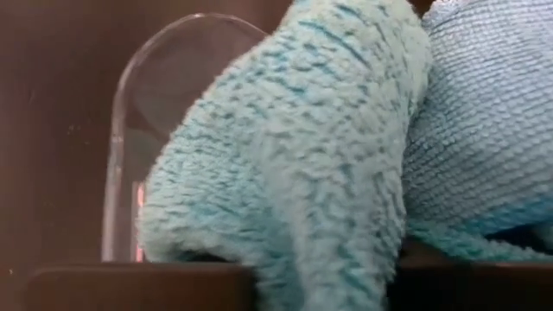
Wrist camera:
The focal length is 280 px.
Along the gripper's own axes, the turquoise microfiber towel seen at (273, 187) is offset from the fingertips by 11 mm to the left, 30 mm up and 44 mm back.
